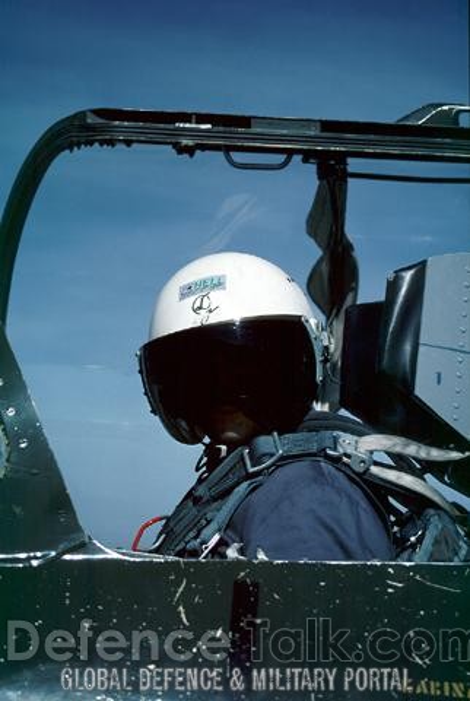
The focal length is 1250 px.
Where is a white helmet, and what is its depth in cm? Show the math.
Location: (231, 346)
Edges: (156, 414), (297, 285)
Span in pixels = sqrt((297 - 156)**2 + (414 - 285)**2) = 191 px
Actual span ~ 27.9 cm
Depth = focal length * actual span / span in pixels = 1250 * 27.9 / 191 = 182.6 cm
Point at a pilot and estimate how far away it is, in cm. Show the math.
Location: (243, 399)
Edges: (199, 259), (298, 560)
Span in pixels = sqrt((298 - 199)**2 + (560 - 259)**2) = 317 px
Actual span ~ 45.9 cm
Depth = focal length * actual span / span in pixels = 1250 * 45.9 / 317 = 181.0 cm
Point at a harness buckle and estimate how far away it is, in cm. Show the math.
Location: (263, 451)
Edges: (245, 469), (278, 437)
Span in pixels = sqrt((278 - 245)**2 + (469 - 437)**2) = 46 px
Actual span ~ 5.9 cm
Depth = focal length * actual span / span in pixels = 1250 * 5.9 / 46 = 160.3 cm
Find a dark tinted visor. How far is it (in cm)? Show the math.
Location: (232, 371)
Edges: (142, 376), (314, 368)
Span in pixels = sqrt((314 - 142)**2 + (376 - 368)**2) = 172 px
Actual span ~ 25.0 cm
Depth = focal length * actual span / span in pixels = 1250 * 25.0 / 172 = 181.7 cm
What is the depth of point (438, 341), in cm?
157.2
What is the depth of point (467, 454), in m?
1.63
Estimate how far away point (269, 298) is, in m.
1.86
